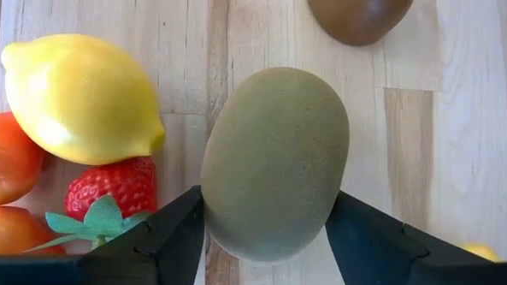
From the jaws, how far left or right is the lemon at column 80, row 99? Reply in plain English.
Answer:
The sideways correction needed to align the end effector with the lemon at column 80, row 99 is 58 mm left.
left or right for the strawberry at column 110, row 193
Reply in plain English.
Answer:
For alignment with the strawberry at column 110, row 193, the direction of travel is left.
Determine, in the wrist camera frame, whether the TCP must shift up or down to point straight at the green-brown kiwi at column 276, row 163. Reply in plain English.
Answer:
In the wrist camera image, pointing straight at the green-brown kiwi at column 276, row 163 requires the gripper to move up.
